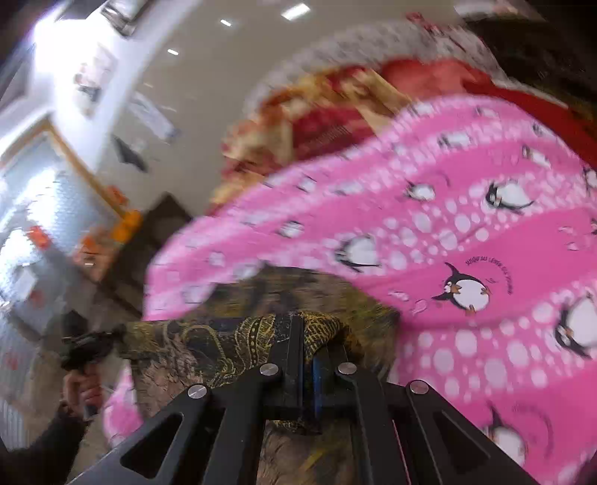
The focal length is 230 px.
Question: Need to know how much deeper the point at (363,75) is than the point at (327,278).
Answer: The point at (363,75) is farther by 290 millimeters.

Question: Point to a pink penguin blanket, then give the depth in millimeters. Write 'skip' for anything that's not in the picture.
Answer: (466,239), 175 millimeters

